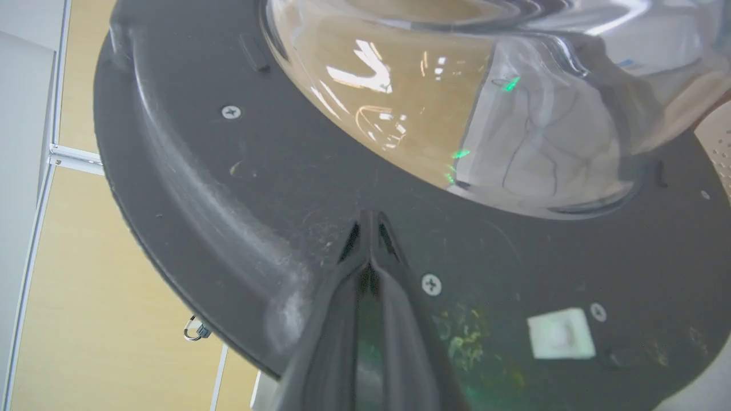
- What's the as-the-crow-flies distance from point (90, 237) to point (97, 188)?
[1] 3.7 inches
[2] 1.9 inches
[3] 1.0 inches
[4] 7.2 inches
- [4] 7.2 inches
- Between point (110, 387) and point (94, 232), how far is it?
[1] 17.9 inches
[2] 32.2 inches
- [1] 17.9 inches
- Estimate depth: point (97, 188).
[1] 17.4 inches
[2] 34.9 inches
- [2] 34.9 inches
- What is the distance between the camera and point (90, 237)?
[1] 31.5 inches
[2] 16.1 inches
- [1] 31.5 inches
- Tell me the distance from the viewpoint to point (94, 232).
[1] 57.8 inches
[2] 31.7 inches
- [2] 31.7 inches
